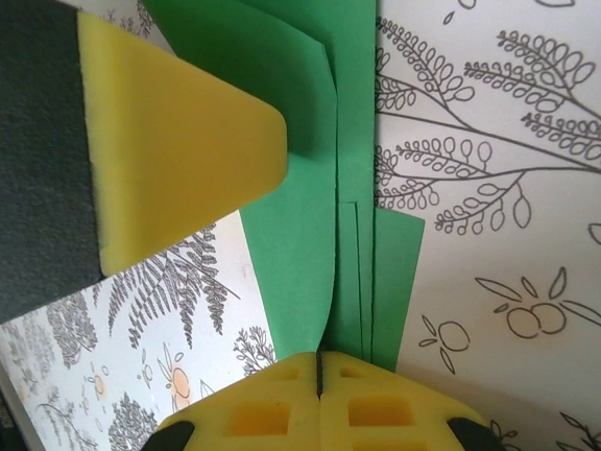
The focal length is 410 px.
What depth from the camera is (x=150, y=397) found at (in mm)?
163

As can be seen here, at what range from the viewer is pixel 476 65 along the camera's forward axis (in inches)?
2.62

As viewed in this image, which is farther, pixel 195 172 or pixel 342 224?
pixel 342 224

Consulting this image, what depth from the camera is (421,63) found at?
73 millimetres

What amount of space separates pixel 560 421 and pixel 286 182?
7.0 centimetres

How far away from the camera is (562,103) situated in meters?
0.059

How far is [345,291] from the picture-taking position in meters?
0.089

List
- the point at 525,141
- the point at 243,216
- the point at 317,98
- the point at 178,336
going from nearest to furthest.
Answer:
1. the point at 525,141
2. the point at 317,98
3. the point at 243,216
4. the point at 178,336

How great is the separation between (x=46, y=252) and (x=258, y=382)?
0.138ft

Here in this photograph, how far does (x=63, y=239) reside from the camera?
0.182 ft

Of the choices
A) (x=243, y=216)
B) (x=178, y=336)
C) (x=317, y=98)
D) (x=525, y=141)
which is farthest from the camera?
(x=178, y=336)

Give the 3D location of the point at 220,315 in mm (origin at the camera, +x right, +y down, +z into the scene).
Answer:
(-24, 27, 125)

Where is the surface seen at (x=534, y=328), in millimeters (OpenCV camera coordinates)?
(38, 17, 64)

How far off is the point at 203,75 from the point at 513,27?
0.050 meters

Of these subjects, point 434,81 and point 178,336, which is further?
point 178,336

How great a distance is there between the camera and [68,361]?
0.760ft

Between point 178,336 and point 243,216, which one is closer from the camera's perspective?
point 243,216

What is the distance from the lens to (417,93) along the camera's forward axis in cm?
7.4

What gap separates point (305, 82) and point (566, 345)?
6.9 cm

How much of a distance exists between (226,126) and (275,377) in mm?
47

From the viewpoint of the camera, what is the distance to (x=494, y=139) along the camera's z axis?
0.216 feet

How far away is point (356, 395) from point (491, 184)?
0.043m

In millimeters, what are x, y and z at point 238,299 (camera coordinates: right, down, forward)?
(-18, 21, 118)
